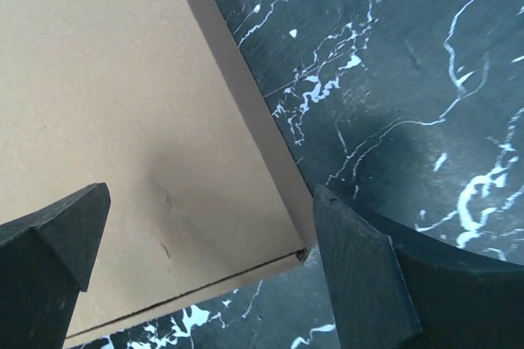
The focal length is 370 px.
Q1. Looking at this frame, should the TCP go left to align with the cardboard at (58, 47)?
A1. Yep

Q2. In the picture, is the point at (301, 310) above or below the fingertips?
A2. In the picture, the point at (301, 310) is below the fingertips.

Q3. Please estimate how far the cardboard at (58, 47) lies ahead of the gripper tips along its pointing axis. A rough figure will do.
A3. That'd be 9 cm.

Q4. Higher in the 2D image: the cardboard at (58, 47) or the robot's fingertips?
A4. The cardboard at (58, 47) is higher in the 2D image.

